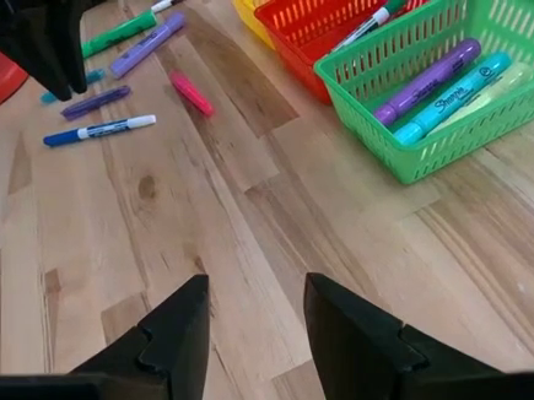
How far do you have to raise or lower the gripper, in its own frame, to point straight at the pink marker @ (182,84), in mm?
43mm up
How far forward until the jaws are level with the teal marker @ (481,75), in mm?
217mm
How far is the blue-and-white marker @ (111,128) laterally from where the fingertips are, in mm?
131mm to the left
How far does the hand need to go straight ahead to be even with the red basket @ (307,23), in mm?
339mm
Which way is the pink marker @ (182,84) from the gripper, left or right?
Left
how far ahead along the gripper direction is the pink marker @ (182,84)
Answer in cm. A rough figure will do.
36cm
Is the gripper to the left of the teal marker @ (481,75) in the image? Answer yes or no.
Yes
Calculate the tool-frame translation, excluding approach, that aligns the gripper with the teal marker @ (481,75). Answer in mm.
182mm to the right / 54mm up
